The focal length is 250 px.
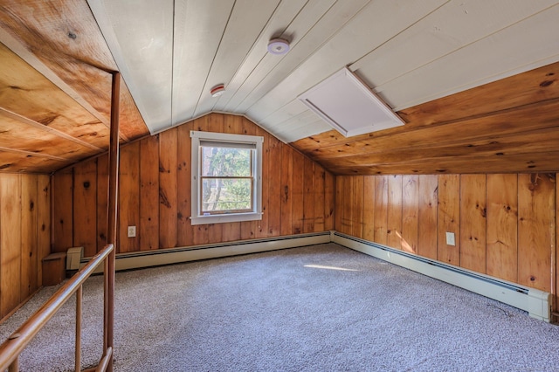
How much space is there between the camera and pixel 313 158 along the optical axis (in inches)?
149

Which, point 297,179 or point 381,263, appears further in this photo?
point 297,179

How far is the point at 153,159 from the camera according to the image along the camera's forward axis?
2881 mm

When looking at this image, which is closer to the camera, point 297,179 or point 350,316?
point 350,316

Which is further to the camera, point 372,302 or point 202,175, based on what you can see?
point 202,175

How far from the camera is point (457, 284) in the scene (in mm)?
2416

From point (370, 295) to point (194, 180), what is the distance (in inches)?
90.5

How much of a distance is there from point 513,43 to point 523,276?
1.89m

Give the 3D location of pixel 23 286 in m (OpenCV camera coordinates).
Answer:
(-2.05, 0.81, 1.99)

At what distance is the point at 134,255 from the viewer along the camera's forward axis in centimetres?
279

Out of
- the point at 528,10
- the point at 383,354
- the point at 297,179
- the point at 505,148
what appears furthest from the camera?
the point at 297,179

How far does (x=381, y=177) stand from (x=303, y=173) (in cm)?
111

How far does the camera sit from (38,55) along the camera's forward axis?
835 millimetres

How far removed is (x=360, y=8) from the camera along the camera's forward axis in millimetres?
1180

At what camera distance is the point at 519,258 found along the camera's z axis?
2062mm

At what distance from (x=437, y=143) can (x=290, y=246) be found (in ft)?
7.72

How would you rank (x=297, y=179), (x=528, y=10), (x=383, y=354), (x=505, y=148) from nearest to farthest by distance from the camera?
(x=528, y=10) < (x=383, y=354) < (x=505, y=148) < (x=297, y=179)

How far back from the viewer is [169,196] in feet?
9.73

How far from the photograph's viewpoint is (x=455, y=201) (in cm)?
251

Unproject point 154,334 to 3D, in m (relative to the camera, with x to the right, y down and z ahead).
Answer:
(-0.82, 0.98, 1.64)

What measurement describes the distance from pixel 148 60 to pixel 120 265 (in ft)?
7.80

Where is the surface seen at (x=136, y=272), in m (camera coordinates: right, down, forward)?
(-1.55, 0.94, 2.71)

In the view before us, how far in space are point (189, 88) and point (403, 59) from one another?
1.46m
